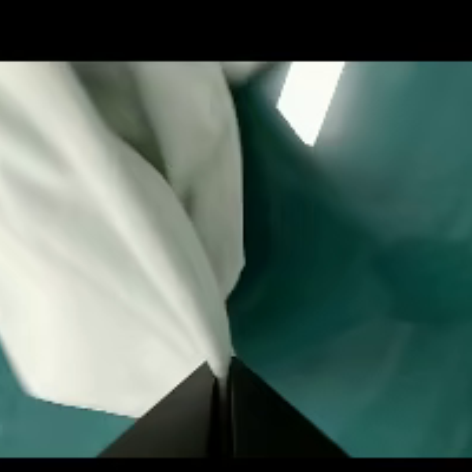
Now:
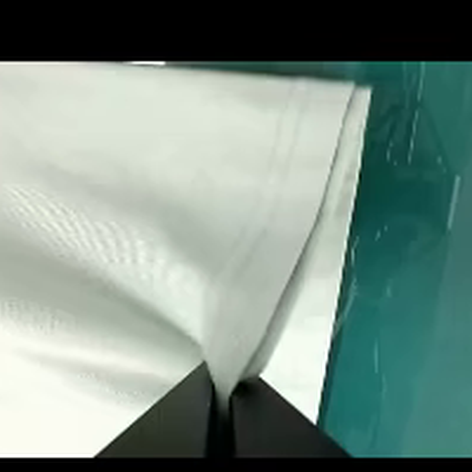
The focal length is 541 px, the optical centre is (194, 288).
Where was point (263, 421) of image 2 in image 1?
on the gripper
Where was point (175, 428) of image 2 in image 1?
on the gripper
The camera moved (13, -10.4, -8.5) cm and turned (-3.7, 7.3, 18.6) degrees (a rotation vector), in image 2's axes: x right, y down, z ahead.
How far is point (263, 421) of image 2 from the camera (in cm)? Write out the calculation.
Match in image 1: it moves with the camera, so can't triangulate
Depth by eye ≈ 12.2 cm
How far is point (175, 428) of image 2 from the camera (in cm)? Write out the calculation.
Match in image 1: it moves with the camera, so can't triangulate
Depth by eye ≈ 11.9 cm
